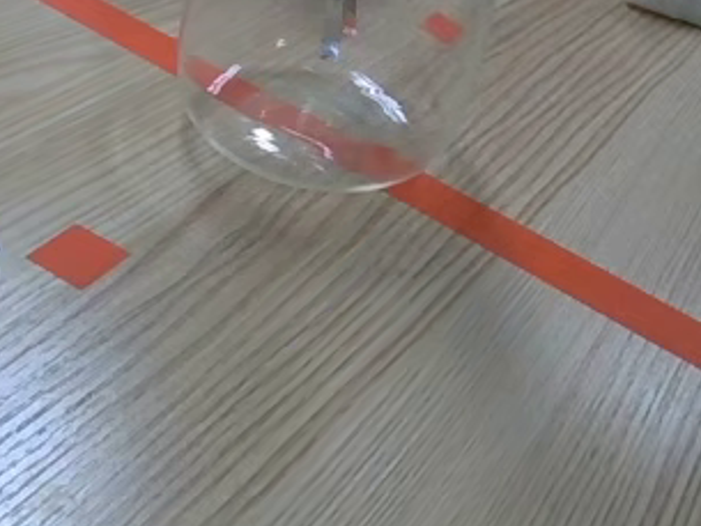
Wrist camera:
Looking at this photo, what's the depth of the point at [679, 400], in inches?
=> 9.8
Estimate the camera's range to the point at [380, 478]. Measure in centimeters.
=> 20.6
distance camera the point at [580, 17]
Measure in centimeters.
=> 42.8
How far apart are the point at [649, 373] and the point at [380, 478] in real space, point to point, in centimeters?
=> 9.0
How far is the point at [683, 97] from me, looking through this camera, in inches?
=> 15.2
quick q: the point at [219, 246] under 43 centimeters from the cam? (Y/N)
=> Y
